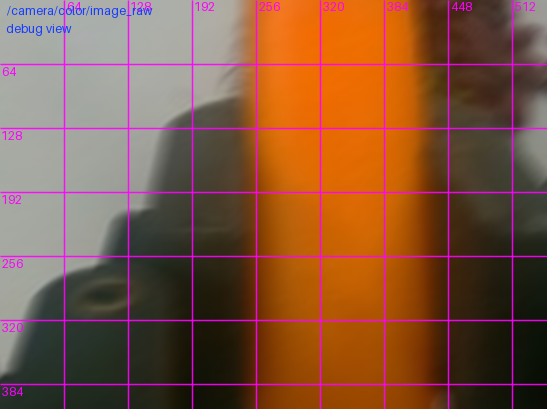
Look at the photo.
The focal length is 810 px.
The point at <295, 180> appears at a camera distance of 8.6 centimetres.
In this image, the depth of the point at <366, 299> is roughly 8.7 centimetres.
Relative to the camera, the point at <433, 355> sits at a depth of 9.0 centimetres.
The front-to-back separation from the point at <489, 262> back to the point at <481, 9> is 16.9 centimetres.
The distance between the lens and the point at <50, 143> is 25.0 centimetres.
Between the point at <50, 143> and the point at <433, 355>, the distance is 18.6 centimetres.
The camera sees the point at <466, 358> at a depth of 8.2 centimetres.
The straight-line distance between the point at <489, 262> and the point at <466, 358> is 1.2 centimetres.
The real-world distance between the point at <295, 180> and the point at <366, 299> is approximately 1.5 centimetres.
